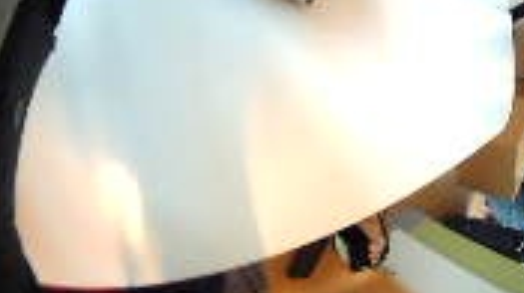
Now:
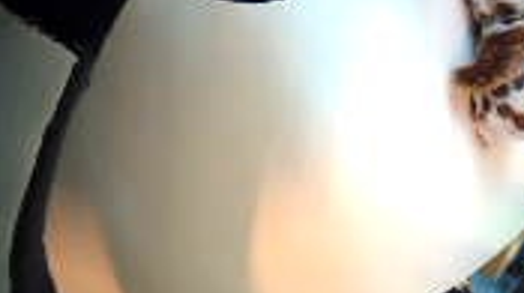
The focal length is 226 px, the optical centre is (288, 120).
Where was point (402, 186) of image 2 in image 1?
[146, 62]
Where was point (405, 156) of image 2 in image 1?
[135, 32]
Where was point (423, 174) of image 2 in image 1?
[173, 45]
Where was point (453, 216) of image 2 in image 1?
[280, 95]
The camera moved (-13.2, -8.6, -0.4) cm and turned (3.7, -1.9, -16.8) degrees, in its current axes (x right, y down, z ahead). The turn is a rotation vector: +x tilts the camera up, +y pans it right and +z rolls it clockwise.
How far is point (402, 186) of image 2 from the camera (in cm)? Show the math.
In image 1: (146, 62)
Lens distortion: too large to triangulate
Depth by eye ≈ 12.1 cm
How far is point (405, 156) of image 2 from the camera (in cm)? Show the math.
In image 1: (135, 32)
Lens distortion: too large to triangulate
Depth by eye ≈ 11.8 cm
